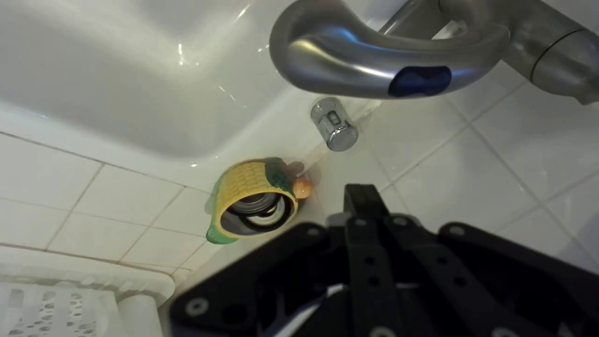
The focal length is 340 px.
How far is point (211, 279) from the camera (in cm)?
9.6
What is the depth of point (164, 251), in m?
0.60
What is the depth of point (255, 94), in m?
0.47
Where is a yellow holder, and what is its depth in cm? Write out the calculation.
Position in the image: (244, 182)
Endpoints: (212, 209), (310, 182)
Apparent size = √((310 − 212)² + (209 − 182)²) = 102 px
Physical size ≈ 13.7 cm
Depth = focal length × physical size ÷ apparent size = 340 × 13.7 ÷ 102 = 45.7 cm
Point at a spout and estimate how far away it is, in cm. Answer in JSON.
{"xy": [346, 60], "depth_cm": 17.7}
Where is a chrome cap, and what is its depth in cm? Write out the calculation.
Position in the image: (334, 124)
Endpoints: (320, 100), (348, 148)
Apparent size = √((348 − 320)² + (148 − 100)²) = 56 px
Physical size ≈ 7.3 cm
Depth = focal length × physical size ÷ apparent size = 340 × 7.3 ÷ 56 = 44.3 cm
